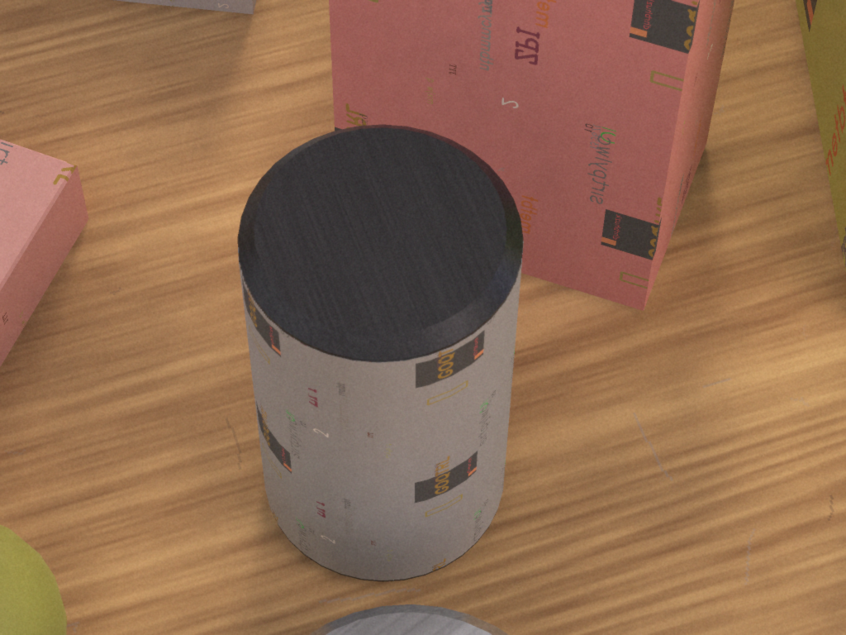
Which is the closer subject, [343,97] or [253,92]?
[343,97]

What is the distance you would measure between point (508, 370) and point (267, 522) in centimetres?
10.1

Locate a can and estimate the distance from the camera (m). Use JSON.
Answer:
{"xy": [382, 346], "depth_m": 0.475}

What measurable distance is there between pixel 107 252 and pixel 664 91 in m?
0.185

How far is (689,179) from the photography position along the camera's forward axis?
637 mm

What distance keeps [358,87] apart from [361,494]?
0.391ft

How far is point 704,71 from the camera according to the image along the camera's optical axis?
22.74 inches

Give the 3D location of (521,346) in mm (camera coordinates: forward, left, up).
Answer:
(617, -29, -8)

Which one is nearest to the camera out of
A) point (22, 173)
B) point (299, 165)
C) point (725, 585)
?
point (299, 165)

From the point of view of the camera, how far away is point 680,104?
1.780 feet

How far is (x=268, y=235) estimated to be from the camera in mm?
489

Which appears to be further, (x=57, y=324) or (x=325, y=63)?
(x=325, y=63)

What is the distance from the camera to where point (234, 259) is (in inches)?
24.89

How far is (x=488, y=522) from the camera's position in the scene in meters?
0.578

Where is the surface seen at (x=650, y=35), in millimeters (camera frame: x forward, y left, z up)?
(523, -56, 69)

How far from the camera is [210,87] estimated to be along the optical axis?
66.7 cm

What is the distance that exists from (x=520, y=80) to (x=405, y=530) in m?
0.120

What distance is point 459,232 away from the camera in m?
0.489
